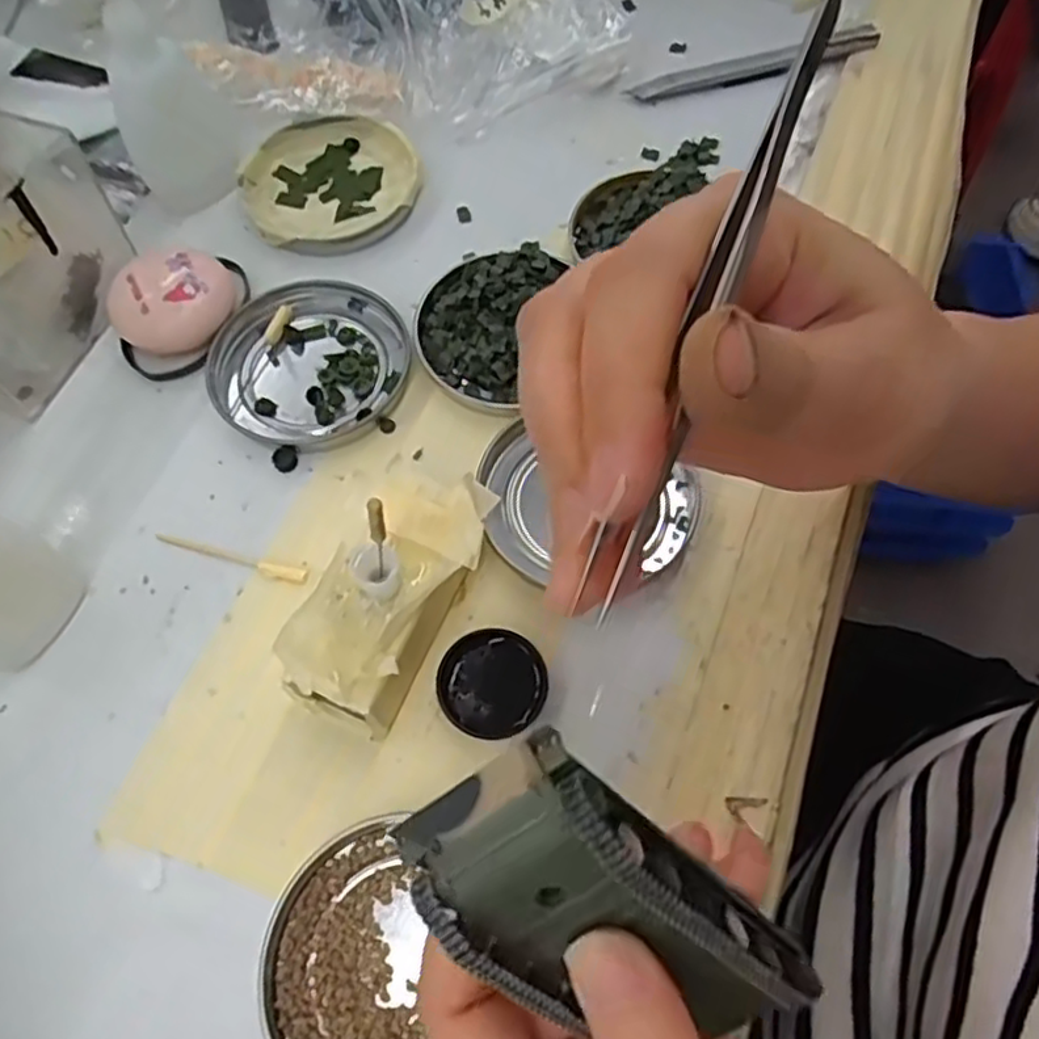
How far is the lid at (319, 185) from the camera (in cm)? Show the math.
Edges: (239, 185), (421, 185)
True size ≈ 8.4 cm
Apparent size = 421 - 239 = 182 px
Focal length ≈ 800 px
Distance = focal length × true size / apparent size = 800 × 8.4 / 182 = 36.9 cm
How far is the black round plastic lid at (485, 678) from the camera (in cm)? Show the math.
Edges: (435, 685), (548, 685)
True size ≈ 3.8 cm
Apparent size = 548 - 435 = 113 px
Distance = focal length × true size / apparent size = 800 × 3.8 / 113 = 26.9 cm
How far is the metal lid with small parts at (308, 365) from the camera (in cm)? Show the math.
Edges: (205, 363), (411, 363)
True size ≈ 8.3 cm
Apparent size = 411 - 205 = 206 px
Distance = focal length × true size / apparent size = 800 × 8.3 / 206 = 32.2 cm
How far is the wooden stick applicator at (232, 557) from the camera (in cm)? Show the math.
Edges: (157, 539), (308, 574)
True size ≈ 5.6 cm
Apparent size = √((308 - 157)² + (574 - 539)²) = 155 px
Distance = focal length × true size / apparent size = 800 × 5.6 / 155 = 28.9 cm
